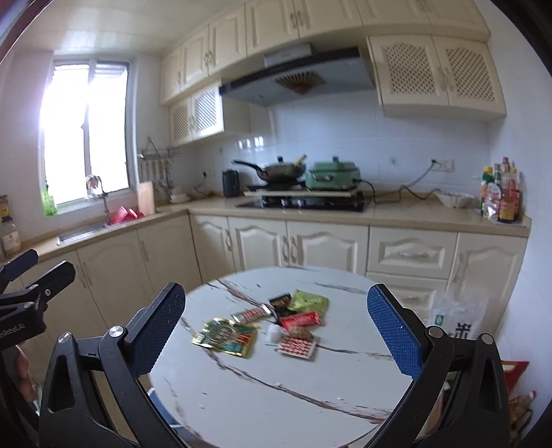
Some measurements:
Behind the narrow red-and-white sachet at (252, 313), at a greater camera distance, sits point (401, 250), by 15 inches.
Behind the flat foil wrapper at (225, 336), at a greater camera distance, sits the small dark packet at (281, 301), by 4 inches.
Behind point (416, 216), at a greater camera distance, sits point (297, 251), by 11 inches.
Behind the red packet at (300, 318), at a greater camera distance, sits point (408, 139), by 29 inches.
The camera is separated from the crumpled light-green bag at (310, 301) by 19 inches.
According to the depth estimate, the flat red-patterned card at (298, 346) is 14 inches from the camera.
